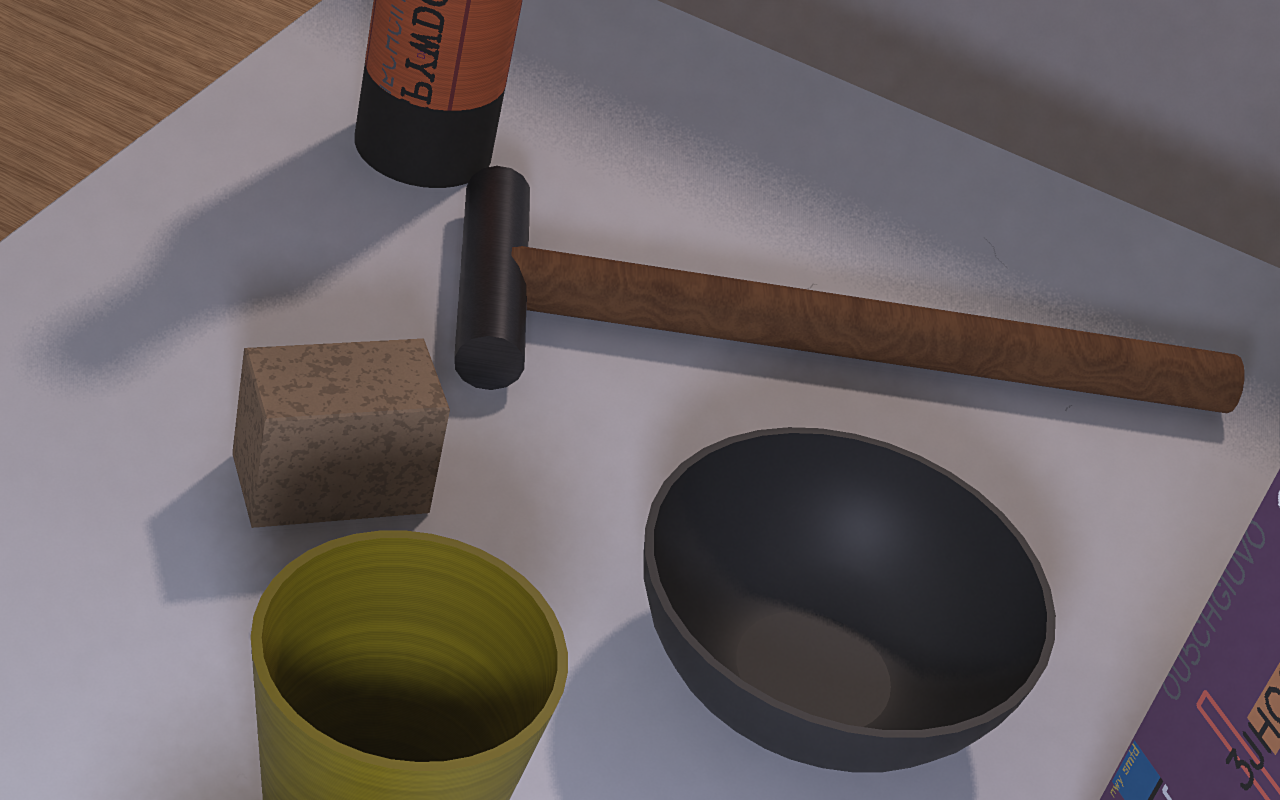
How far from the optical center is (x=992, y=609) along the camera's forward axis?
758 mm

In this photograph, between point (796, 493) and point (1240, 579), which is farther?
point (796, 493)

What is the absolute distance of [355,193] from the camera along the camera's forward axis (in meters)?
0.91

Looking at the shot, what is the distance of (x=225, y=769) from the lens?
0.68m

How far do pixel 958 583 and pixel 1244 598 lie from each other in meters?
0.19

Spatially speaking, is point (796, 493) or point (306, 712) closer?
point (306, 712)

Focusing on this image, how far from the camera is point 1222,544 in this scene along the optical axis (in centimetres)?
85.6

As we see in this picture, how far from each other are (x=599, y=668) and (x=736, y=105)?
1.203 feet

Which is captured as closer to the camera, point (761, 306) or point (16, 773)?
point (16, 773)

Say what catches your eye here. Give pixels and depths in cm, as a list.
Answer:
- bowl [844,598]: 78.2 cm
- box [338,431]: 73.7 cm

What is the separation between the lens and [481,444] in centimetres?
81.2

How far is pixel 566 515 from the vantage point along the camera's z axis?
0.79 meters

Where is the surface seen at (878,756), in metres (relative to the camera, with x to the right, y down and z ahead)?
(0.074, 0.111, 0.680)

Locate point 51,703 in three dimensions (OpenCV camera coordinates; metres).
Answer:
(-0.184, 0.095, 0.684)

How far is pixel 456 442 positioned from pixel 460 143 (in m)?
0.16

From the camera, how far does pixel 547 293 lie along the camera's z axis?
86.1cm

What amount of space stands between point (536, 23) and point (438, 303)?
22.4cm

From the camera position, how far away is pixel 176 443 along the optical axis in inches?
30.72
